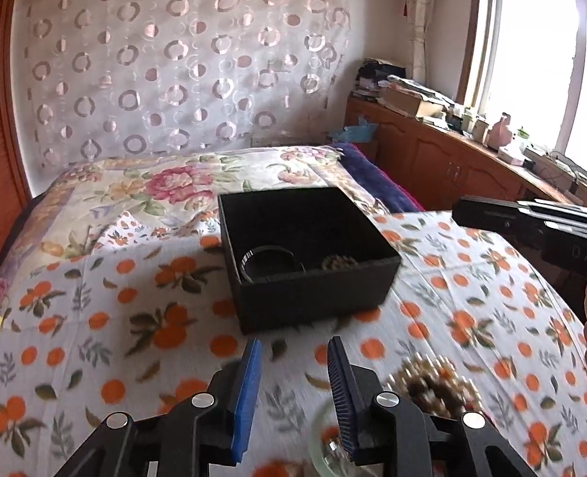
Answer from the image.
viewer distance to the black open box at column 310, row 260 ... 11.2 in.
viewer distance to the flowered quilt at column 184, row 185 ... 39.5 in.
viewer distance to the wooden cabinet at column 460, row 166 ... 51.4 in.
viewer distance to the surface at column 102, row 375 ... 6.3 in.
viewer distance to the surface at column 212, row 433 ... 2.4 in.
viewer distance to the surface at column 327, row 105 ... 81.0 in.
